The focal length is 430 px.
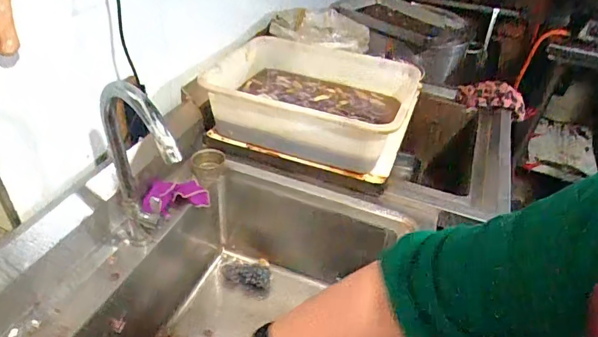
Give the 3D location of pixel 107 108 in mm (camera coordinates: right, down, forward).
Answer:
(-270, -85, 611)

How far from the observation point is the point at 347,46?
3.632 feet

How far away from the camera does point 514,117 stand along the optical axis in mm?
1237

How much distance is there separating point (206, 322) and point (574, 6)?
207.1 centimetres

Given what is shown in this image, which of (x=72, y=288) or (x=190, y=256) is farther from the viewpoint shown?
(x=190, y=256)

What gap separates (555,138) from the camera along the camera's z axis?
2028 millimetres

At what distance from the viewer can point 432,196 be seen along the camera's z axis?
0.931m

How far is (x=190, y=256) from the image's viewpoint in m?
1.102

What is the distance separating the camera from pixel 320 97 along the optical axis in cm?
105.8

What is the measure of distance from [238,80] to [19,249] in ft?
2.251

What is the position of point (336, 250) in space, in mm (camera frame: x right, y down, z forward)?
(88, 190, 1013)

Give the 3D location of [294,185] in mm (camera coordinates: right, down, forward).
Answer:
(-9, 38, 943)

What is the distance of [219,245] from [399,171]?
575mm

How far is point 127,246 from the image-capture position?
793 mm

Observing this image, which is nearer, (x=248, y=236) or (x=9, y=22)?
(x=9, y=22)

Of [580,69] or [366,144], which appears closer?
[366,144]

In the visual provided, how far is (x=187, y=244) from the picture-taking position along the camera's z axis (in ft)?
3.549

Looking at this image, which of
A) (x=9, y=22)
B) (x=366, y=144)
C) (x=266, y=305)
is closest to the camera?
(x=9, y=22)

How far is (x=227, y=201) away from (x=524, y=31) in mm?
1777

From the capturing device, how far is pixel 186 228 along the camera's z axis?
105.0cm

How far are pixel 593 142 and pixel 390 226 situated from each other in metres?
1.849

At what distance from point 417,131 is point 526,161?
1.006 m

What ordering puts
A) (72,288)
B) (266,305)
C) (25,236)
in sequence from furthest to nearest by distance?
(266,305) → (72,288) → (25,236)
